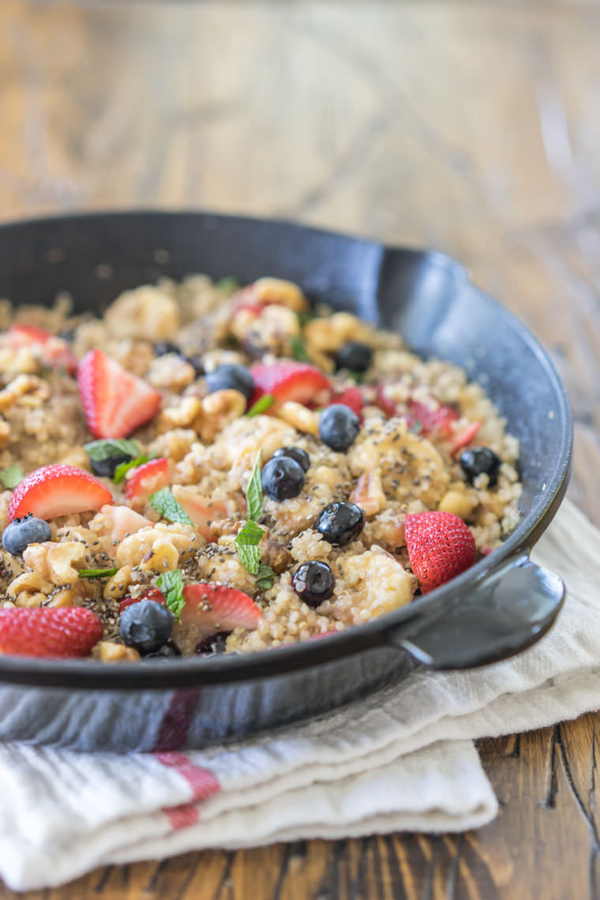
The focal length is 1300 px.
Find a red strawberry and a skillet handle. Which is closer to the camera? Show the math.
Red strawberry: pixel (57, 493), depth ≈ 40.1 cm
Skillet handle: pixel (487, 618), depth ≈ 33.4 cm
Compare the depths: 33.4 < 40.1
Closer to the camera: skillet handle
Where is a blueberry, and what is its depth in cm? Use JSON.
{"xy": [146, 625], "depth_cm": 35.7}
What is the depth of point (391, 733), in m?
0.358
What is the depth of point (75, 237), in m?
0.522
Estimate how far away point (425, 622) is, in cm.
33.1
